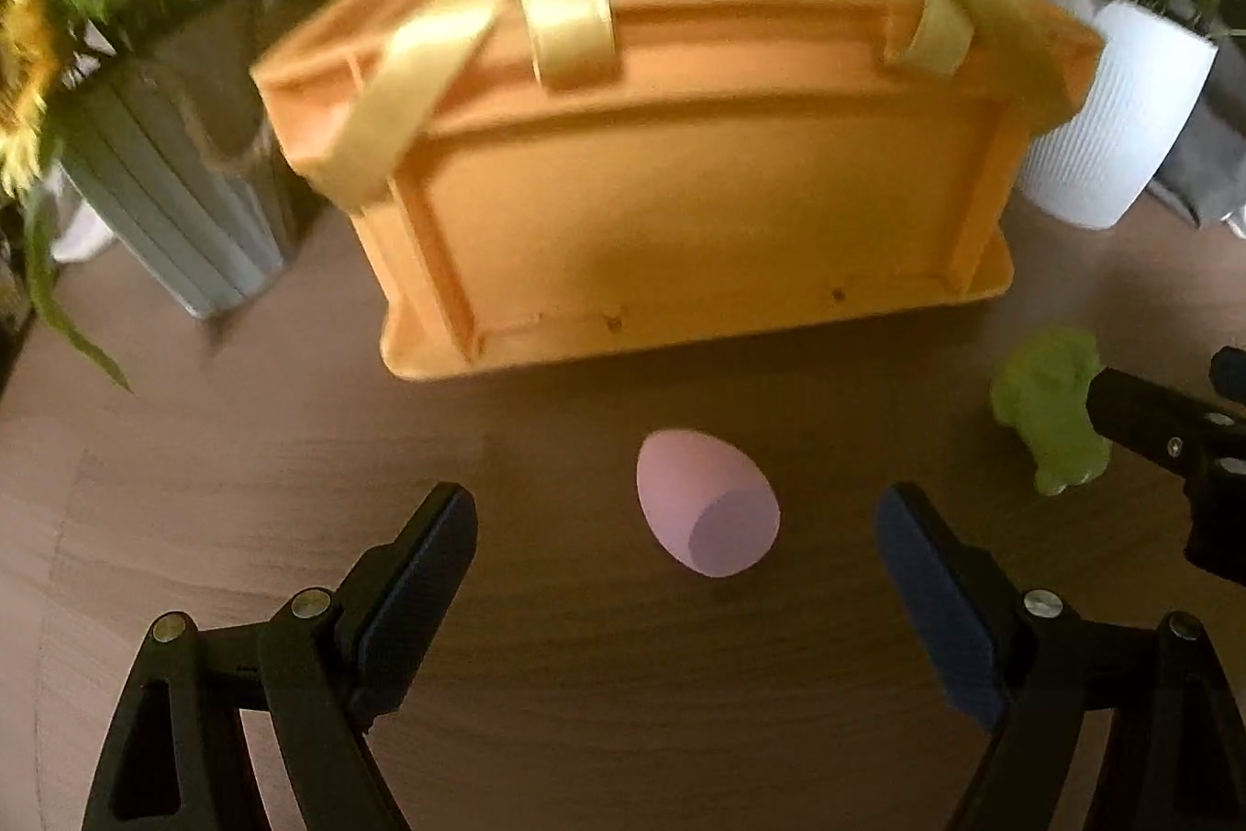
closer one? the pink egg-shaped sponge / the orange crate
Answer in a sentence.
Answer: Between the orange crate and the pink egg-shaped sponge, the nearer to the camera turns out to be the pink egg-shaped sponge.
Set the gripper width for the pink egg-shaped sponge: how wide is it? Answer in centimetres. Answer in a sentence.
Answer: The span of the pink egg-shaped sponge from edge to edge is 3.7cm.
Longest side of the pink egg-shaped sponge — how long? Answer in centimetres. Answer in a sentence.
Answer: In real life, the pink egg-shaped sponge is about 5.2cm long.
